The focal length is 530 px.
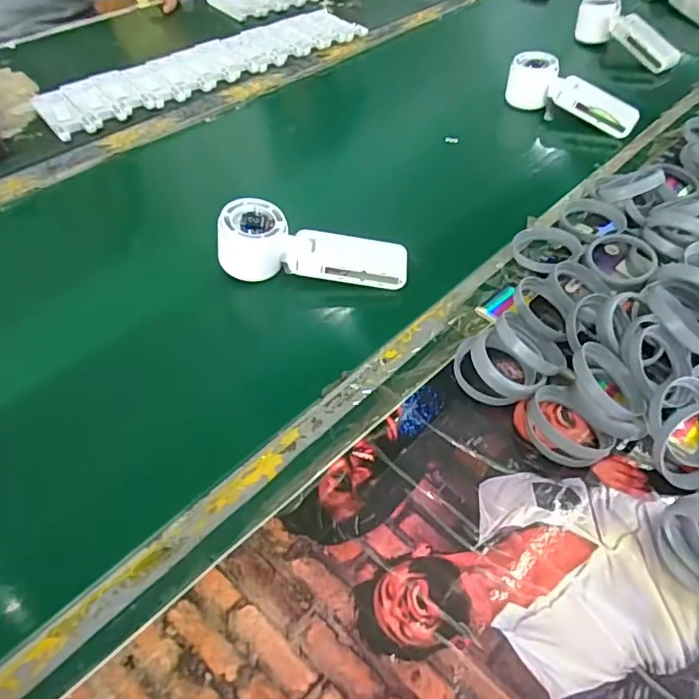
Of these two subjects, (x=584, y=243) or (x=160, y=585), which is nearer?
(x=160, y=585)

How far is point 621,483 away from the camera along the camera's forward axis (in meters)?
0.355

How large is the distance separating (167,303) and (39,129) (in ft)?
2.265

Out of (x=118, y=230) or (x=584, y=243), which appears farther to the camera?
(x=118, y=230)

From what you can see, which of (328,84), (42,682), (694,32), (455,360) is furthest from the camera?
(328,84)

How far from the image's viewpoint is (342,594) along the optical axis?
0.307 metres

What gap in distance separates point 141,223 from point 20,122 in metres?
0.634

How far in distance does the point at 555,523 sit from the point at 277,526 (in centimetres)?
17.7

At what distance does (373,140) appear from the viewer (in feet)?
4.773

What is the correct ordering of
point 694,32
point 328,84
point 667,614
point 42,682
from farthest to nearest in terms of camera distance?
point 328,84 → point 694,32 → point 667,614 → point 42,682

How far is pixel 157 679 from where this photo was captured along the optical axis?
0.277 m

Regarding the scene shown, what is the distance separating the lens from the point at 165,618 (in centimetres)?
29.6

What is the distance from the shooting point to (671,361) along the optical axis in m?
0.394

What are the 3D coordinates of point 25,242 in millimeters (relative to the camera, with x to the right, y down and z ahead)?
(-559, -184, 908)

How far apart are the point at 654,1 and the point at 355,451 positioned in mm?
1019

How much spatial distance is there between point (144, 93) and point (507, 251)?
1.595 feet

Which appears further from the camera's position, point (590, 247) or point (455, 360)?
point (590, 247)

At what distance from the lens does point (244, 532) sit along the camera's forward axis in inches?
12.87

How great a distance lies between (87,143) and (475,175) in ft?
3.486

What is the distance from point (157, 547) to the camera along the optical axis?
0.325 m

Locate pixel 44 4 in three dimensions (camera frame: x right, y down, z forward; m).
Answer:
(-0.544, -0.616, 0.935)

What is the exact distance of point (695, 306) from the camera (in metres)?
0.423

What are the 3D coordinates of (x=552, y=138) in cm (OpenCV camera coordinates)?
(26.8, -27.9, 69.3)
